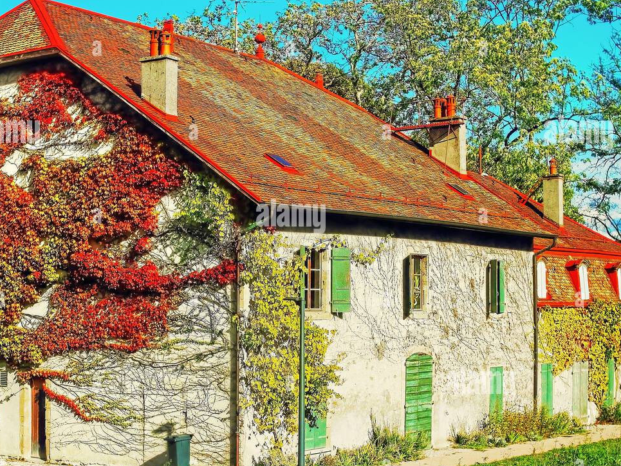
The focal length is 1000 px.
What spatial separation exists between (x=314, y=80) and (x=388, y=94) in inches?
129

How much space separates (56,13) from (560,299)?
15412 millimetres

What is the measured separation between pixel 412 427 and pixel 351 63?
75.6 feet

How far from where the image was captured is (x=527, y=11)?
42725mm

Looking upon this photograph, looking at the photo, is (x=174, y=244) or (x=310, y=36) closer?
(x=174, y=244)

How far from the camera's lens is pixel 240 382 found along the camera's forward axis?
1804 cm

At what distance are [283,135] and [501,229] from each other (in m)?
6.12

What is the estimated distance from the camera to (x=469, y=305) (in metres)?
24.1

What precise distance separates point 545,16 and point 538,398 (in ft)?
69.7

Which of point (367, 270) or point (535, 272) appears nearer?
point (367, 270)

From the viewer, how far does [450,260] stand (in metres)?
23.5

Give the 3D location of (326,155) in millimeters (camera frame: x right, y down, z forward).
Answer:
(366, -1769, 22913)

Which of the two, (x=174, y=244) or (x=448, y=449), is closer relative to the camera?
(x=174, y=244)

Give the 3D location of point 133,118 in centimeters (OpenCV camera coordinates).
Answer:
(-341, -222, 1930)

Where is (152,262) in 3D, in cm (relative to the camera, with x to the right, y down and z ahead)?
(-302, 57, 1903)

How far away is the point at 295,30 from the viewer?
1646 inches

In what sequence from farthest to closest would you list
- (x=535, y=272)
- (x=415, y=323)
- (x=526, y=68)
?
(x=526, y=68), (x=535, y=272), (x=415, y=323)

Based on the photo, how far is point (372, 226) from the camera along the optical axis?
21002 millimetres

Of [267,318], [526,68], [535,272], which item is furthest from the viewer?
[526,68]

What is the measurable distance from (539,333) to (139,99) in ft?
42.9

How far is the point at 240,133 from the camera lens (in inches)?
834

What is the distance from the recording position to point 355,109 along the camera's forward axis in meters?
29.4

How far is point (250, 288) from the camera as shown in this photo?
18.3 meters
